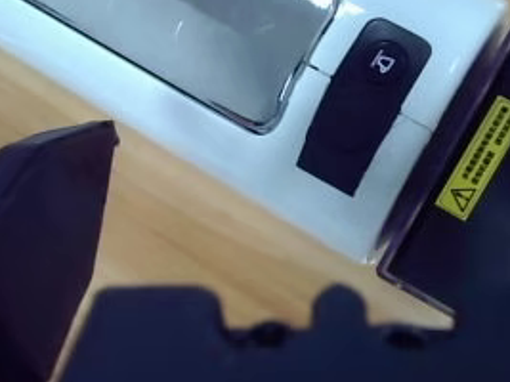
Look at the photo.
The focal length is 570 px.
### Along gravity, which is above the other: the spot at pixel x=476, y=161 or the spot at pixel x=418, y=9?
the spot at pixel x=418, y=9

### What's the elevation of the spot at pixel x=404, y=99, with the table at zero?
223 mm

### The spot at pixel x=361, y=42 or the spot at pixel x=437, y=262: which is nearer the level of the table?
the spot at pixel x=437, y=262

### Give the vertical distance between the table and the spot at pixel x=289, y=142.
219 mm

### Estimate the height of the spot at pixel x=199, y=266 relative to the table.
0 mm

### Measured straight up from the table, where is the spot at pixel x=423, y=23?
218 mm

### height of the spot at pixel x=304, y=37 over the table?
223 mm

